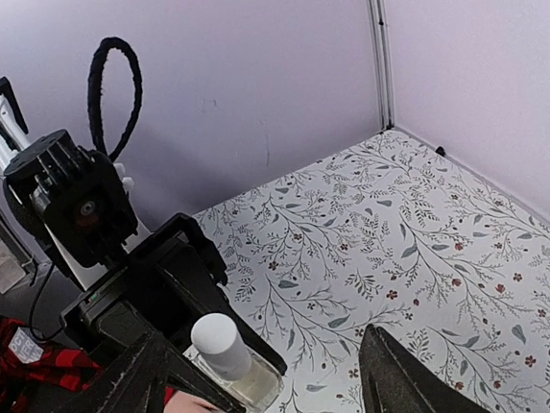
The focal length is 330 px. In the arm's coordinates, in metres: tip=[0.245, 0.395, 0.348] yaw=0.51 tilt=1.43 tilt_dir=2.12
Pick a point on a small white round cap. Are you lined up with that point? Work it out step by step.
Small white round cap: at (216, 338)
Going straight down, the gripper lands: below the picture
Error right in the picture ≈ -0.013 m
Error up in the picture ≈ 0.003 m
Picture right, in the arm's axes = (cos(yaw), sin(yaw)) = (cos(0.51), sin(0.51)) = (0.873, 0.488)
Picture up, in the arm's axes = (-sin(yaw), cos(yaw)) = (-0.488, 0.873)
Move = error right × picture right + error up × picture up = -0.013 × (0.873, 0.488) + 0.003 × (-0.488, 0.873) = (-0.013, -0.004) m
Target = tip + move = (0.245, 0.395) + (-0.013, -0.004) = (0.232, 0.391) m
Distance to move = √((-0.013)² + (-0.004)²) = 0.014 m
Lined up (within 0.02 m)? 0.014 < 0.02, so yes
